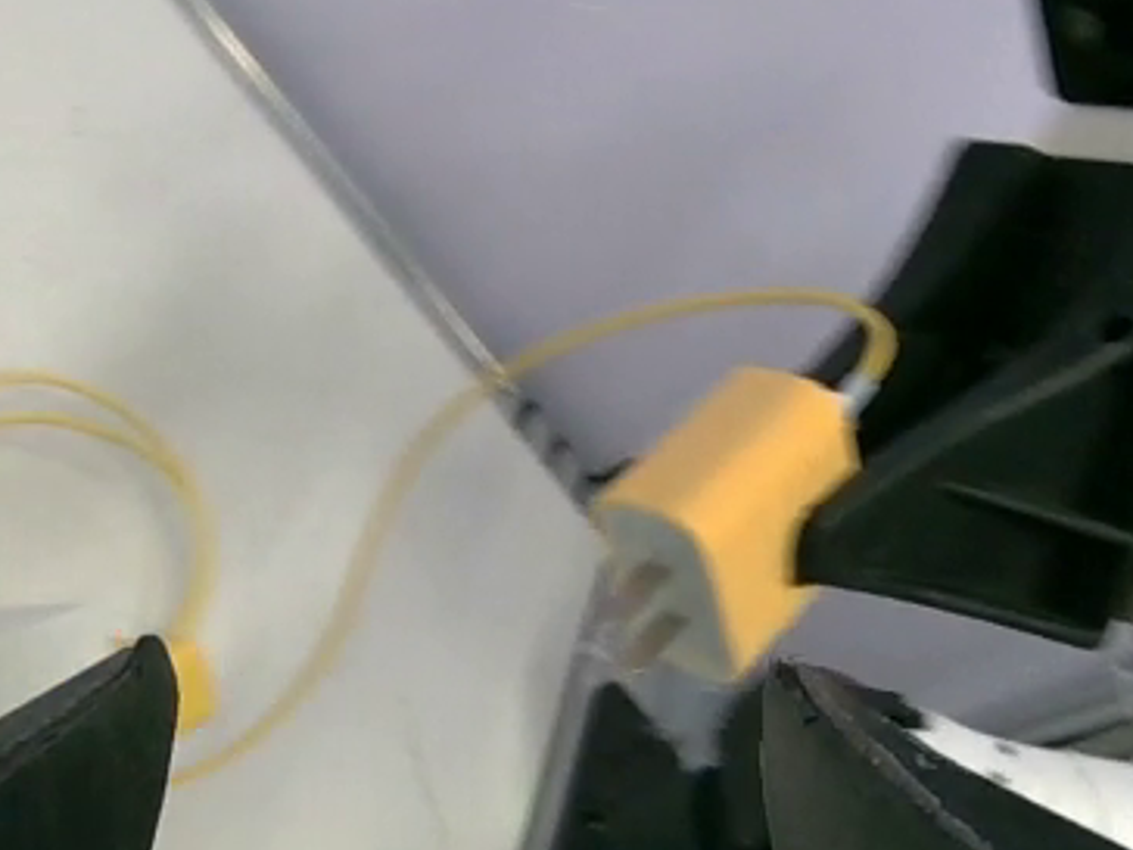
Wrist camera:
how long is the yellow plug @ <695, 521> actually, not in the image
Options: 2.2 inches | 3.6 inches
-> 2.2 inches
